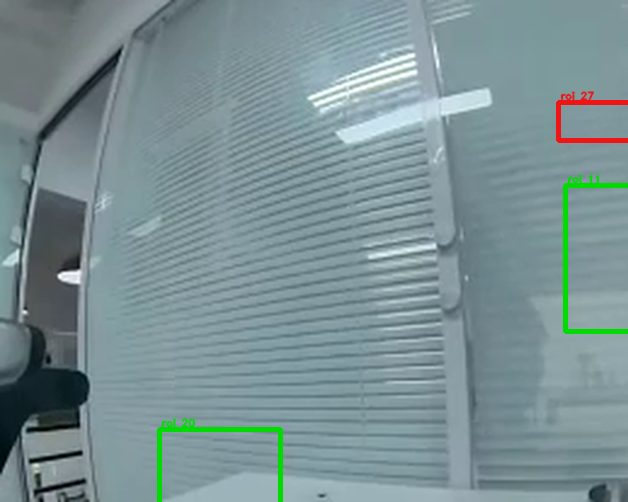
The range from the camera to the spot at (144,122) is 117.9 cm.
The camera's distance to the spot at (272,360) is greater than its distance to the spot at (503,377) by 21.8 cm.
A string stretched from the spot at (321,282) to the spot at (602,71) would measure 59.1 cm.
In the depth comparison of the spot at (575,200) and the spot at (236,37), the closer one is the spot at (575,200).
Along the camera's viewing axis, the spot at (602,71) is 48.6 cm out.
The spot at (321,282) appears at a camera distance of 64.8 cm.
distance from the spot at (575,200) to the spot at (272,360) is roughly 56.9 cm
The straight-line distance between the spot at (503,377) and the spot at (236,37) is 109.2 cm.
